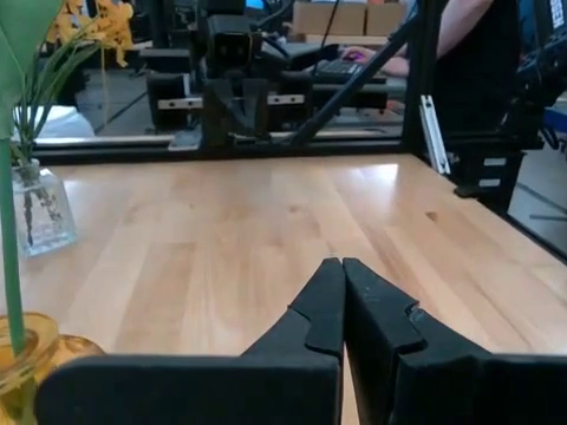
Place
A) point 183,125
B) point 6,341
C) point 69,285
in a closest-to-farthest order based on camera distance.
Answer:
1. point 6,341
2. point 69,285
3. point 183,125

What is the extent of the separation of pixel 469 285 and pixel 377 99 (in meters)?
0.845

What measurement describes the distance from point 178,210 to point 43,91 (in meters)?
0.190

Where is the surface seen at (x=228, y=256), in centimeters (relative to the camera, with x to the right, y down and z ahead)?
(-5.6, 4.5, 39.6)

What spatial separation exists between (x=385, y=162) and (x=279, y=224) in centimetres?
30.5

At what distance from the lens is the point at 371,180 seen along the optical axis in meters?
0.594

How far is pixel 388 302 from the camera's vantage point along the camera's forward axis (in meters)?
0.076

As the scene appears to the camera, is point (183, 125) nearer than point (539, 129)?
Yes

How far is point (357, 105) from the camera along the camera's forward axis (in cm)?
110.4

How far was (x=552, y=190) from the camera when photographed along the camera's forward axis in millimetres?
2858

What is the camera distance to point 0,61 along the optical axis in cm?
14.6

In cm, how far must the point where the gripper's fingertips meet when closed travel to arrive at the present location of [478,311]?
26.0

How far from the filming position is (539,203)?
2.641 metres

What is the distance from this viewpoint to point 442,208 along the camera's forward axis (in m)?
0.495

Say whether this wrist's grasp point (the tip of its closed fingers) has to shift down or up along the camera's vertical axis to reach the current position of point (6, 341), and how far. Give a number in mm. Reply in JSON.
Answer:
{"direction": "down", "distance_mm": 31}

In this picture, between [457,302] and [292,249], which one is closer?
[457,302]

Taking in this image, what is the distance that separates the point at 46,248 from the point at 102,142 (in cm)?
37.1

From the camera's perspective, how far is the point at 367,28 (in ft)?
7.673

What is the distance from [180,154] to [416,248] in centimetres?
44.4

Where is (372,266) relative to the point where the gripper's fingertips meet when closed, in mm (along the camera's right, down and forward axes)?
(72, 33, 267)

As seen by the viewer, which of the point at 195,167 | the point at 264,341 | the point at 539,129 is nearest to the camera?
the point at 264,341

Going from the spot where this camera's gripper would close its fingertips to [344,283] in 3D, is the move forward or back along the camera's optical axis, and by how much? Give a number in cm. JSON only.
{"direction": "back", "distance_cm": 2.1}

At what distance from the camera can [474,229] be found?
44.3 cm

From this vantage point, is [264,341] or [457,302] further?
[457,302]

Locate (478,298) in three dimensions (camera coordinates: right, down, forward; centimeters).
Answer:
(17.4, 7.6, 32.9)

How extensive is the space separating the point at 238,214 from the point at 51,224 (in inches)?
7.87

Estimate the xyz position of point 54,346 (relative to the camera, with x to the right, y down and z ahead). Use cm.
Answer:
(-9.2, 5.4, 15.9)
